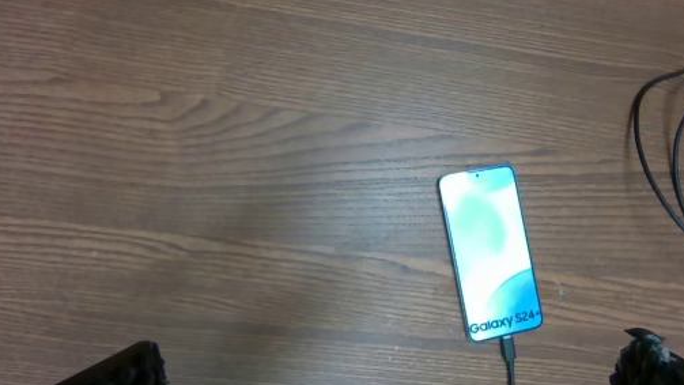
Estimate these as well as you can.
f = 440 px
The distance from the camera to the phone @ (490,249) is 40.2 cm.
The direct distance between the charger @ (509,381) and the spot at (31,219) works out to 44.4 cm.
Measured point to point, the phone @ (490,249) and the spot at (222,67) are 29.5 cm apart.
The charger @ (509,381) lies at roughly 40.0 cm from the camera.
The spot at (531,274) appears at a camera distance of 40.2 cm.
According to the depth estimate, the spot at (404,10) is 42.6 cm from the camera.
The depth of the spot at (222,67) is 40.9 cm.
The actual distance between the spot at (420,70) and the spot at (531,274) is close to 22.0 cm.
